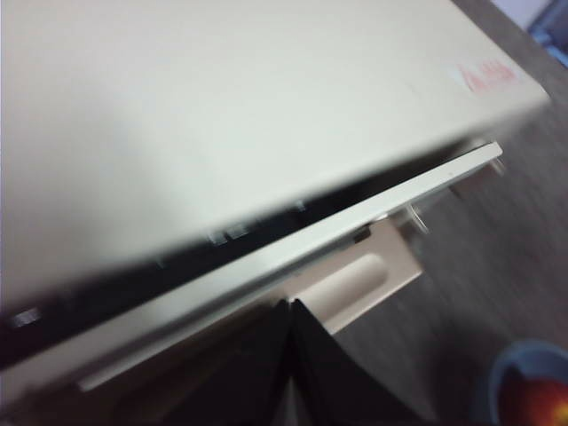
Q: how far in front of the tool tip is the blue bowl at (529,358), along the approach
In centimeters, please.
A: 15.9 centimeters
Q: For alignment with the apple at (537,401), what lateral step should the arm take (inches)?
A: 7.0 inches right
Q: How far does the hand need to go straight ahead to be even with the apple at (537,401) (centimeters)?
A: 12.2 centimeters
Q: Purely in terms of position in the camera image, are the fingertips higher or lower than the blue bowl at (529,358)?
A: Higher
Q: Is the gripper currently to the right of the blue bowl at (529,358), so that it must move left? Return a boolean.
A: False
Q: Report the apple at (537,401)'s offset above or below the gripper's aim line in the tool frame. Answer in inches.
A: 6.3 inches down
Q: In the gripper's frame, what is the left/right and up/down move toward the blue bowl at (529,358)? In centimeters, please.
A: 19.0 centimeters right, then 15.2 centimeters down
